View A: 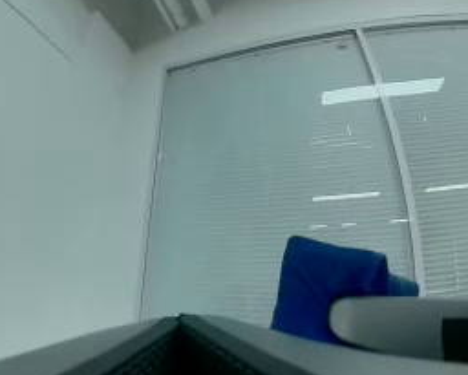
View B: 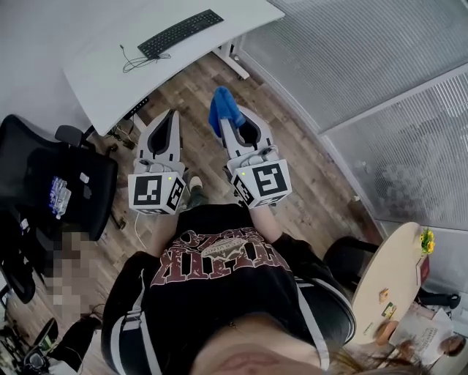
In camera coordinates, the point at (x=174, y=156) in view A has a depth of 128 cm.
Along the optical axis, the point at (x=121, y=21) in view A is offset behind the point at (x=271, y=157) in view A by 32 cm.
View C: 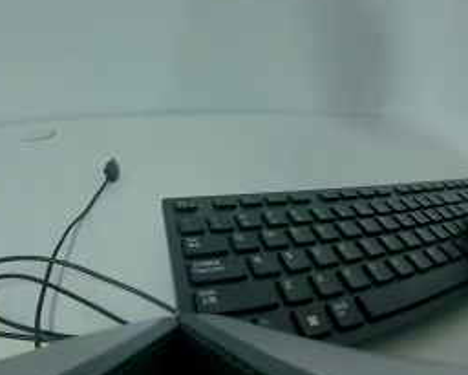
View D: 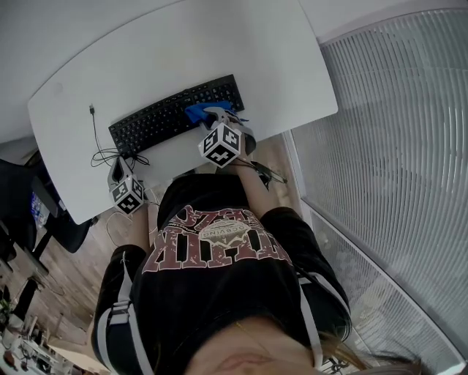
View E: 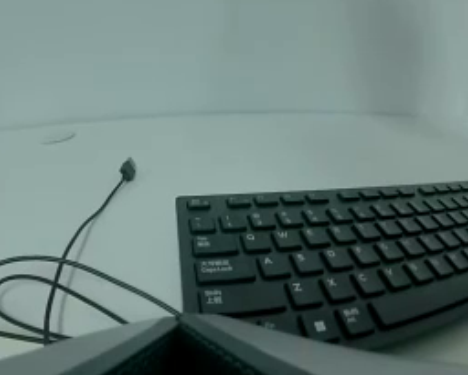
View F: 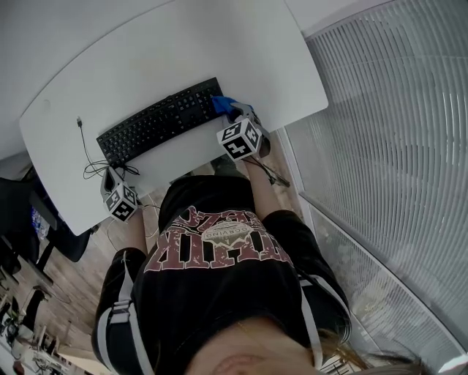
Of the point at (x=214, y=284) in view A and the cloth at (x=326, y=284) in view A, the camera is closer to the cloth at (x=326, y=284) in view A.
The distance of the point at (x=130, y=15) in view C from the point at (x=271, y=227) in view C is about 42 cm.
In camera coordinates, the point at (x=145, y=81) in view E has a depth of 45 cm.
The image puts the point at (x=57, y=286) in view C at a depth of 13 cm.
